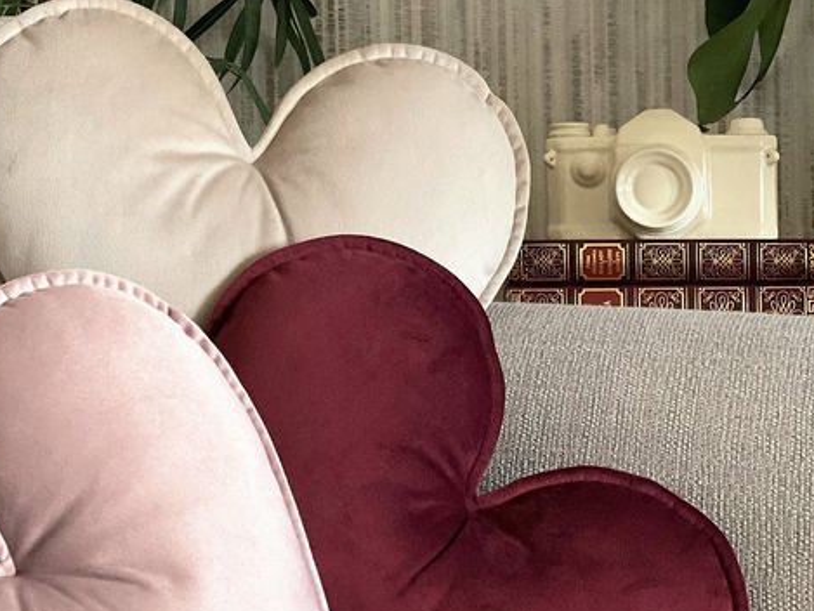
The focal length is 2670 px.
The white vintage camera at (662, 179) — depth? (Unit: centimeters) Approx. 234.0 cm
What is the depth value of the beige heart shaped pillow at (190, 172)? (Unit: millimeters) Approx. 1787 mm
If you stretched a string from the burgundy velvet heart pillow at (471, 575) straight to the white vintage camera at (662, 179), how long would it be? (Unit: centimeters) Approx. 73.2 cm
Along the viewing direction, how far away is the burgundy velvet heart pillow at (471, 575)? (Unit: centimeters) Approx. 168.3 cm
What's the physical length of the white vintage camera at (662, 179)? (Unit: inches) Approx. 7.9 in
